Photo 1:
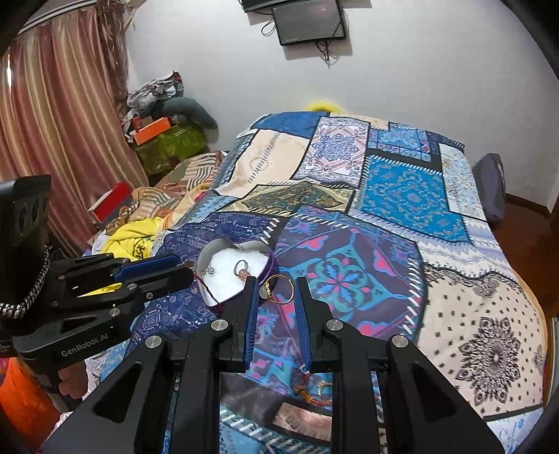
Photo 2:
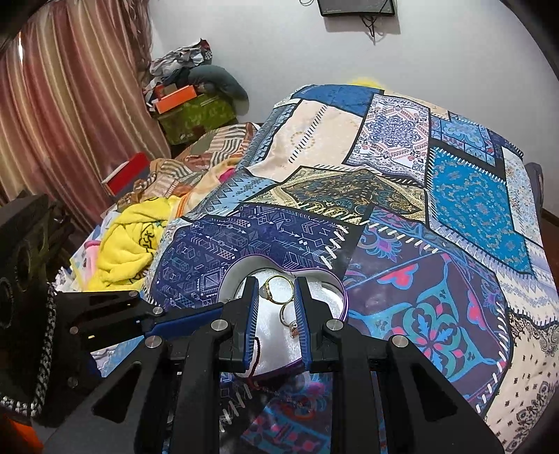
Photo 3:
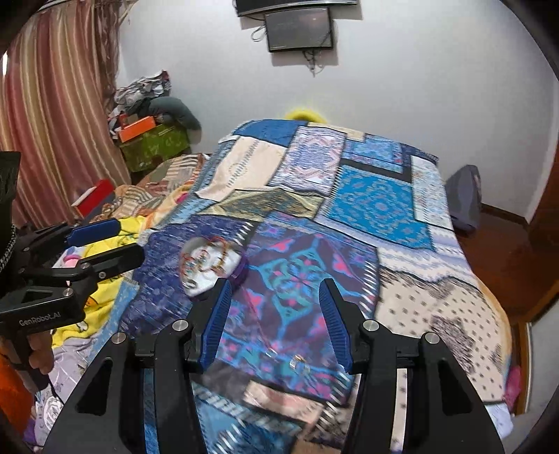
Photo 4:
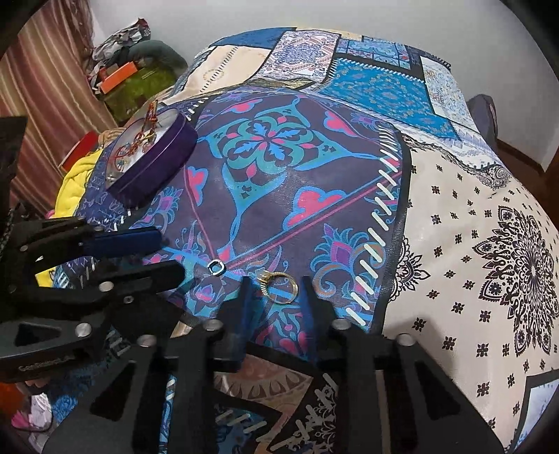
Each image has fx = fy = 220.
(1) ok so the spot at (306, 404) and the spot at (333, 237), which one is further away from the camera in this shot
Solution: The spot at (333, 237)
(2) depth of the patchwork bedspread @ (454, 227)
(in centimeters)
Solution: 10.2 centimetres
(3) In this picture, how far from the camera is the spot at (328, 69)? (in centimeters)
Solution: 36.8 centimetres
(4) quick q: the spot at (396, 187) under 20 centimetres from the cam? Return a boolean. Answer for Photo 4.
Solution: True
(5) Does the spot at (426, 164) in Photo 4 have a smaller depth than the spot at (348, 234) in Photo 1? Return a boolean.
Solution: True
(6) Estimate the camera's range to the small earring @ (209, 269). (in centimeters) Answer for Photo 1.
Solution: 26.5 centimetres
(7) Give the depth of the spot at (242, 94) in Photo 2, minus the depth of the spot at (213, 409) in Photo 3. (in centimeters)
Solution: 120.1 centimetres
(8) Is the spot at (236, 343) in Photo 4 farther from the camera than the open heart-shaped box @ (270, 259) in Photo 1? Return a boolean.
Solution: False
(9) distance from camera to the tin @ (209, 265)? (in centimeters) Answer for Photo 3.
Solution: 29.0 centimetres
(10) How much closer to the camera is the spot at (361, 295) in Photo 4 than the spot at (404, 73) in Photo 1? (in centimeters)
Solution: 68.9 centimetres
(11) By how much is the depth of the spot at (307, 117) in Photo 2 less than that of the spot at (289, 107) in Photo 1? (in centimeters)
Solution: 82.2 centimetres
